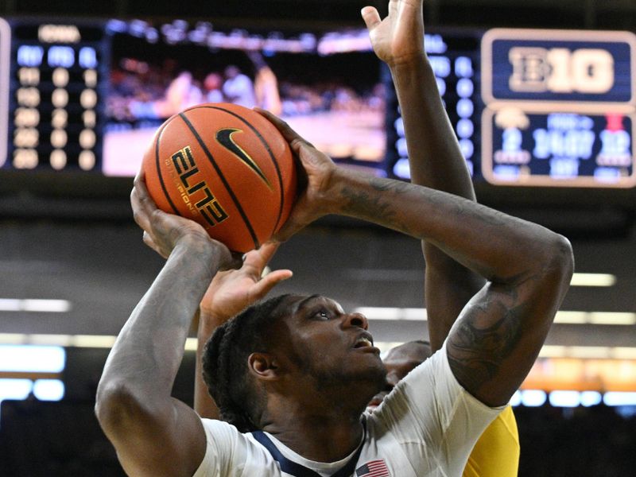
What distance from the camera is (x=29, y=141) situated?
35.2ft

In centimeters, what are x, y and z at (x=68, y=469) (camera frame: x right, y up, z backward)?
(-195, -180, -1636)

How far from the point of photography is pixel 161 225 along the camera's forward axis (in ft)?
14.1

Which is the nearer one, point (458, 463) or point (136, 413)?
point (136, 413)

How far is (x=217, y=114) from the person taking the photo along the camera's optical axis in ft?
14.9

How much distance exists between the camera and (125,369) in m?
3.70

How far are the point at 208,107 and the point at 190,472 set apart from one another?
1090 mm

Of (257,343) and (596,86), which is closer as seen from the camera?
(257,343)

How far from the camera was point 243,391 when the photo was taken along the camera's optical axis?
4.59 meters

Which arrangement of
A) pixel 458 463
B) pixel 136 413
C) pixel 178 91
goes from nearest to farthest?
1. pixel 136 413
2. pixel 458 463
3. pixel 178 91

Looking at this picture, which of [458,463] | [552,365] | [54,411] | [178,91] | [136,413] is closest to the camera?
[136,413]

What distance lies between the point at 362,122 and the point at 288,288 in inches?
318

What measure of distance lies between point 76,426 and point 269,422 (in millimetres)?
12284

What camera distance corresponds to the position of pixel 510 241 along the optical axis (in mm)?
4207

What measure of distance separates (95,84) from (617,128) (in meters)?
2.75

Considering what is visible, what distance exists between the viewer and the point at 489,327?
417 centimetres

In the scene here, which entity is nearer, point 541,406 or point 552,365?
point 541,406

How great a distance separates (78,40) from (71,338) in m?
9.28

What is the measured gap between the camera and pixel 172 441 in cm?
370

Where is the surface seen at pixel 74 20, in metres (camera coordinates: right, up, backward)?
(-1.28, 1.15, -11.00)

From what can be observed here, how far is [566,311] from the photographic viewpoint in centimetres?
1928

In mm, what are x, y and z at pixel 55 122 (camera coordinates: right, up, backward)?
(-1358, 598, -10828)

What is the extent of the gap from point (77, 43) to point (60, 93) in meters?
0.29
